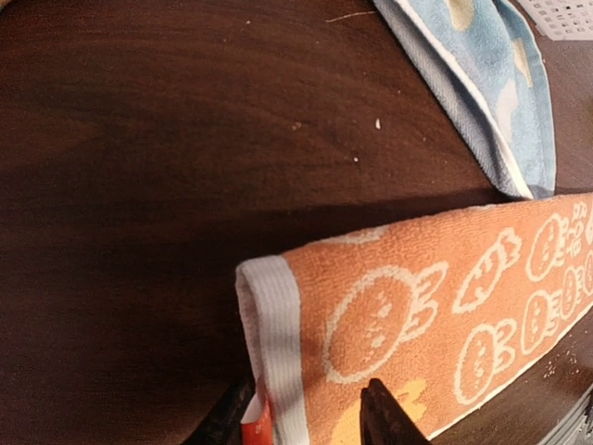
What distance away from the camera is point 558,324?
0.200m

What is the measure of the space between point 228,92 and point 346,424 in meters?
0.142

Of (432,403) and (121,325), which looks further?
(432,403)

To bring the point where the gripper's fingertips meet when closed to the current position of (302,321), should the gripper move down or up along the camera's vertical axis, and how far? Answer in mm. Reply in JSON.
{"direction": "up", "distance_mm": 26}

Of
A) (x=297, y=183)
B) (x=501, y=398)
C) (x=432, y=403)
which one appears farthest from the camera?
(x=501, y=398)

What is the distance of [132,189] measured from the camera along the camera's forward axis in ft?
0.306

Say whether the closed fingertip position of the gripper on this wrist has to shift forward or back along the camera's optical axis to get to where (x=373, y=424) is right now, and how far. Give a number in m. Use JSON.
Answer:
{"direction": "back", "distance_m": 0.025}

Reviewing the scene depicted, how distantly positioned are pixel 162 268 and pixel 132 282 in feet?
0.039

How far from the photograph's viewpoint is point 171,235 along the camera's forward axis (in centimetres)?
9.9

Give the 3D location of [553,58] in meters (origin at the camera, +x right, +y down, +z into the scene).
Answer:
(0.270, -0.187, 0.226)

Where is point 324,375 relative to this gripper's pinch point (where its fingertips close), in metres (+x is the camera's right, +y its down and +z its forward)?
(0.006, -0.002, 0.010)

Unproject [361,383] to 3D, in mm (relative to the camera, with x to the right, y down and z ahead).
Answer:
(23, 62, 116)

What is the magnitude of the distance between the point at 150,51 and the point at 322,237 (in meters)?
0.098

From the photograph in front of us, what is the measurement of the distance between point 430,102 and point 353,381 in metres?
0.138

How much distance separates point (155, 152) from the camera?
0.096 m

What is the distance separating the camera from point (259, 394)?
92mm

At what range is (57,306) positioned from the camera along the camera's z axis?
0.082 metres

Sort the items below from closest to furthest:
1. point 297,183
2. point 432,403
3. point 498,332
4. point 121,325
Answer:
point 121,325, point 297,183, point 432,403, point 498,332

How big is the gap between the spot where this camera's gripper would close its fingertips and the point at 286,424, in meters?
0.019

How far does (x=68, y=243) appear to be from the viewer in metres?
0.084

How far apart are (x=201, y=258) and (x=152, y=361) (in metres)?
0.042

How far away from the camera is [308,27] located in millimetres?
117

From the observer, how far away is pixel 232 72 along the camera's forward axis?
10.5 centimetres

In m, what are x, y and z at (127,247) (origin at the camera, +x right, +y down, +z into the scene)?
(-0.059, 0.005, 0.093)

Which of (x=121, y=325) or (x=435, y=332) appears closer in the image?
(x=121, y=325)
